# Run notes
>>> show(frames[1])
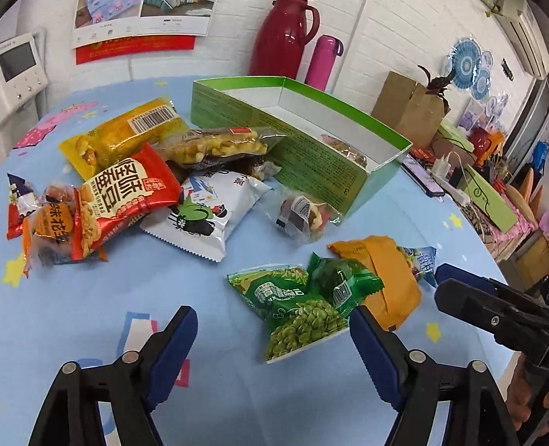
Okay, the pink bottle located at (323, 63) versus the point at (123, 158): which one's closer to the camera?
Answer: point at (123, 158)
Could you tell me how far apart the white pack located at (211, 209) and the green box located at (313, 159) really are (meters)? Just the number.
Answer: 0.109
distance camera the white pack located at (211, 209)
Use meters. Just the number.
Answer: 0.174
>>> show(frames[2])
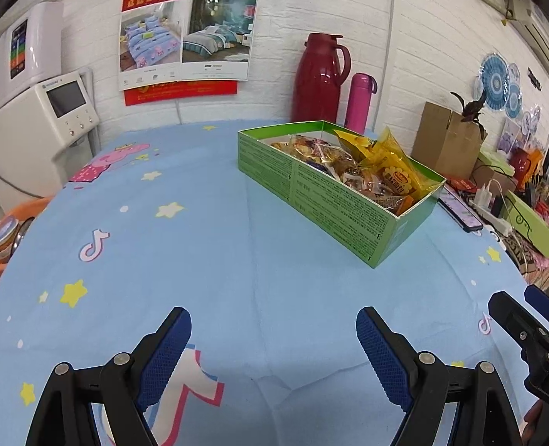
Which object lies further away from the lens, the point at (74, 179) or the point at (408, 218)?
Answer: point at (74, 179)
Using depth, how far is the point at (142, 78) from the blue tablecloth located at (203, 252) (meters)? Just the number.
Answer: 0.635
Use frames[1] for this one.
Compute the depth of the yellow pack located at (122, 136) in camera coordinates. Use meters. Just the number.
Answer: 0.182
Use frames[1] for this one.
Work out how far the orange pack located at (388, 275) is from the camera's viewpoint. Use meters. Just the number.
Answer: 0.179
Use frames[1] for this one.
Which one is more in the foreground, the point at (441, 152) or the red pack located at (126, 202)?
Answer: red pack located at (126, 202)
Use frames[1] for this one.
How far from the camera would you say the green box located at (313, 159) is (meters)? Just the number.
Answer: 0.221
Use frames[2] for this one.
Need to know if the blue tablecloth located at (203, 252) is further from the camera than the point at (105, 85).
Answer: No.
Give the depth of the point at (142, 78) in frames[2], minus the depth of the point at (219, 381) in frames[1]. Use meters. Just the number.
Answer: 0.412
